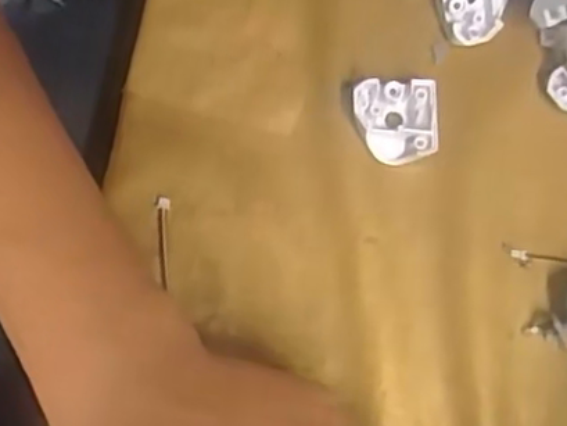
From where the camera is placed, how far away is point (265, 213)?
0.330 metres

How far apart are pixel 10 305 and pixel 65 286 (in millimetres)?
19

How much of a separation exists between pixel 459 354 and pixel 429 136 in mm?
82

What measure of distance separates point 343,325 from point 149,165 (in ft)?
0.321

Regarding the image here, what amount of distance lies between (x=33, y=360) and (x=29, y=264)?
0.028m

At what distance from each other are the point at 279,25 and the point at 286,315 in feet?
0.389

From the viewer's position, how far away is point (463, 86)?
0.341 metres

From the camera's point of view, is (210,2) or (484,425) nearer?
(484,425)

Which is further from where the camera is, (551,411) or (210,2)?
(210,2)

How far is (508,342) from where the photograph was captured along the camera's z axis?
0.321m

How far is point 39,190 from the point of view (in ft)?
0.846

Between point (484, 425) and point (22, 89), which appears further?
point (484, 425)

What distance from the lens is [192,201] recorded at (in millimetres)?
331

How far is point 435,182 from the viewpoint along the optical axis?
1.098 feet

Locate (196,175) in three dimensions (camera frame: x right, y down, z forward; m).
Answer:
(-0.035, -0.015, 0.333)

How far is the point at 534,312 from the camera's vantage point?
32.3 cm

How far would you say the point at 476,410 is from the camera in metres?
0.317

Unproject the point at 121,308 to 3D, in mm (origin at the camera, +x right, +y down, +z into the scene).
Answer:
(-46, 27, 241)

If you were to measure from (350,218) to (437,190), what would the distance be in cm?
3.6

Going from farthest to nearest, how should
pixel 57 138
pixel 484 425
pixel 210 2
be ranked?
pixel 210 2, pixel 484 425, pixel 57 138

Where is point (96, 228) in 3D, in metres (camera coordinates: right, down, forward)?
(-0.057, 0.005, 0.258)

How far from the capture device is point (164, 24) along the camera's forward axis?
350mm

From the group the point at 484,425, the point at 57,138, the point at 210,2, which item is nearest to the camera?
the point at 57,138
